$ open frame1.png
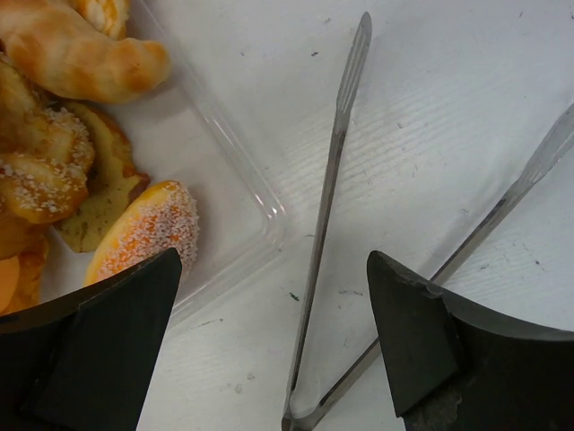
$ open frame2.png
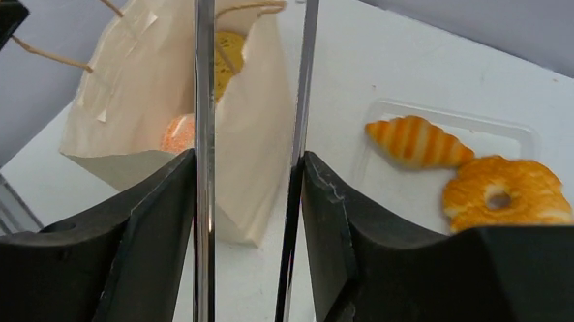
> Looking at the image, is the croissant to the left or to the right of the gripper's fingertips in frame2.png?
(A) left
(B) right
B
